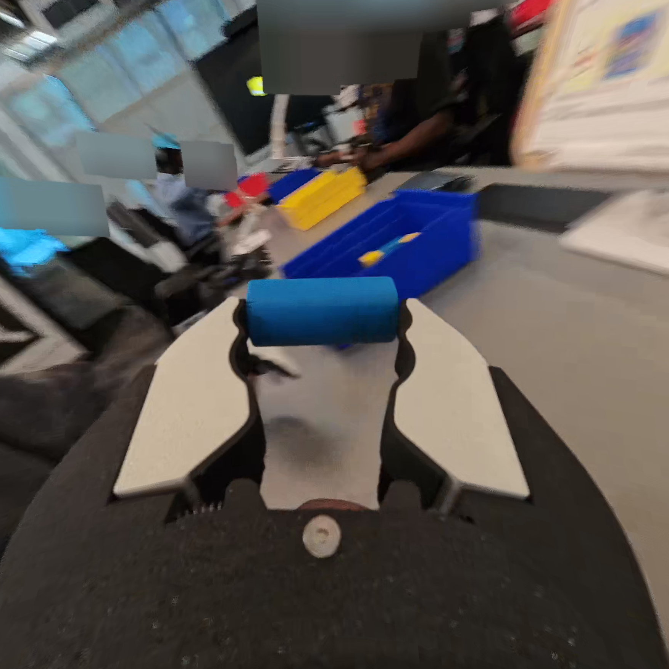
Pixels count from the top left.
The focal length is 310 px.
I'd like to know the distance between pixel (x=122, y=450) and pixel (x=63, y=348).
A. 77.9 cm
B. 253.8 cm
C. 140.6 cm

A

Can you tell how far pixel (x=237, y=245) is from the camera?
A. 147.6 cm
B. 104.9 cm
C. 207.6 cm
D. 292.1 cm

A

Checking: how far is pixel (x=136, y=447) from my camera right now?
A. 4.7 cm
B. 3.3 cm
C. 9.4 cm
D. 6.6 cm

D

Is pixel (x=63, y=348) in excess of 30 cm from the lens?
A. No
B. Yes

B

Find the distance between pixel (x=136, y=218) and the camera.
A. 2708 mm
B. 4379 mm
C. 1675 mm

C

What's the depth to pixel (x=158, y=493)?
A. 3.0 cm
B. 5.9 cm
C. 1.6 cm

B

